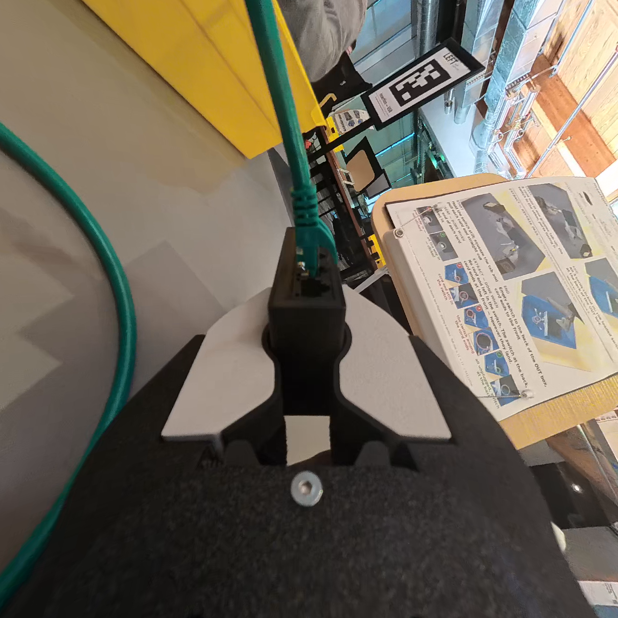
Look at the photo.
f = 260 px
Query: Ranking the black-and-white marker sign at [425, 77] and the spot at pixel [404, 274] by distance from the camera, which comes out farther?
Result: The black-and-white marker sign at [425, 77].
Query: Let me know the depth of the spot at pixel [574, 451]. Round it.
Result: 488 cm.
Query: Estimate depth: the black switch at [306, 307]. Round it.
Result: 8 cm.
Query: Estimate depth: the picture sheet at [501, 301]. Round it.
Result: 32 cm.
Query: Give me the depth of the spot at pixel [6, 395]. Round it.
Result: 8 cm.
